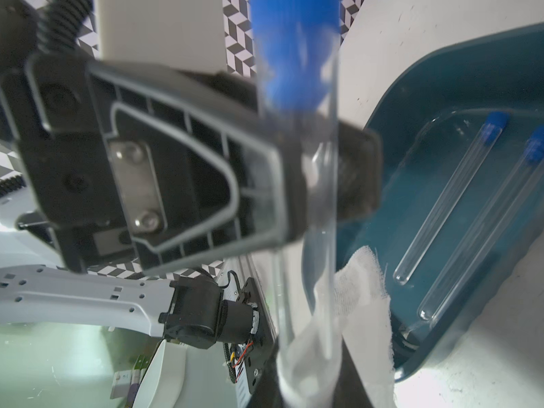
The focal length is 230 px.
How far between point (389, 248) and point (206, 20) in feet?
0.744

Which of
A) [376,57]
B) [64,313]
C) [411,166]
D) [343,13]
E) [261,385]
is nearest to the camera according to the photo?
[261,385]

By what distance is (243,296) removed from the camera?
45.7 cm

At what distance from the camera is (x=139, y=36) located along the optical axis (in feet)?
0.290

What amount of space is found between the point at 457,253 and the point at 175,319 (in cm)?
34.5

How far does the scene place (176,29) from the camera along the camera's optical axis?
0.303 feet

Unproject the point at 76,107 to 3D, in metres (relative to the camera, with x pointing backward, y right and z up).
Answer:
(-0.073, -0.057, 0.026)

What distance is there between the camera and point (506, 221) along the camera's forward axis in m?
0.153

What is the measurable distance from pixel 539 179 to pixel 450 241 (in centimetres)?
6.9

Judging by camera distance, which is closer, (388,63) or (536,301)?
(536,301)

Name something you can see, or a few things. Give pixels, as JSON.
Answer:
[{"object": "white cloth", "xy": [365, 293]}]

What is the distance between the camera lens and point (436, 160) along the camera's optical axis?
0.219m

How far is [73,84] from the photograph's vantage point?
0.072m

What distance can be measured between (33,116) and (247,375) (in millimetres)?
397

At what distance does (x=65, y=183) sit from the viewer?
0.253ft

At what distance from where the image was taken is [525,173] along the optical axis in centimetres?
15.5

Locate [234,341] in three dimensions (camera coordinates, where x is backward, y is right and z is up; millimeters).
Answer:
(-383, -62, -217)

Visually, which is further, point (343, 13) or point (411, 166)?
point (343, 13)
